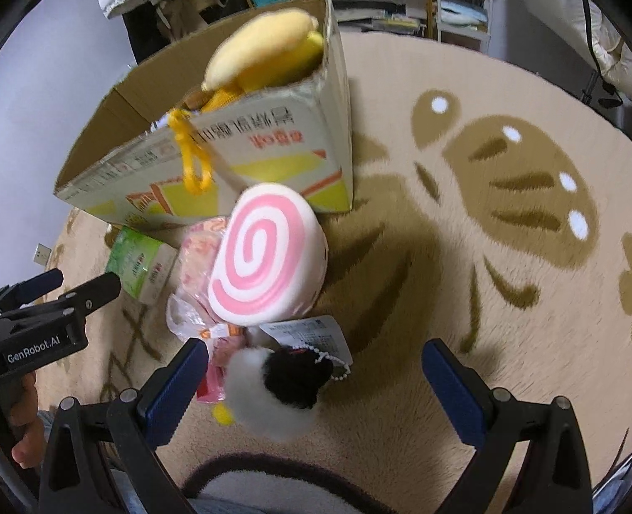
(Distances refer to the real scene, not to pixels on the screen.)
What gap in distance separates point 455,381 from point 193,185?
137 mm

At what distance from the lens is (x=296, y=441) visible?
0.453 feet

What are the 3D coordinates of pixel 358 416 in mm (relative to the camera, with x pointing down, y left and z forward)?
(99, -27, 136)

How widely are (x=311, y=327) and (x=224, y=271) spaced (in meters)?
0.055

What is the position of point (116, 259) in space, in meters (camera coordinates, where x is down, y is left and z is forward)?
(0.000, 0.187, 0.188)

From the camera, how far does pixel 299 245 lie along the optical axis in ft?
0.421

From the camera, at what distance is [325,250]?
0.531 ft

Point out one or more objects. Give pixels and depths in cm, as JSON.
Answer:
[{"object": "furry toy", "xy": [281, 384], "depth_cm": 11.7}]

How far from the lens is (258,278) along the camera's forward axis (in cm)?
12.7

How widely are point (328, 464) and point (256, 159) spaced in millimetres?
192

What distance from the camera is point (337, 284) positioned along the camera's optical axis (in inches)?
6.56

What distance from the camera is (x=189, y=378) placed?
0.084 m

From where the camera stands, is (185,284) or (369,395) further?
(185,284)

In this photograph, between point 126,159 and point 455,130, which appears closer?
point 126,159

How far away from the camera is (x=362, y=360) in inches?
5.79

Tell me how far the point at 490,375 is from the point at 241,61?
0.211m

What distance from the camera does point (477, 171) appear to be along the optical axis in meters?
0.168

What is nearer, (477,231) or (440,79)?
(477,231)
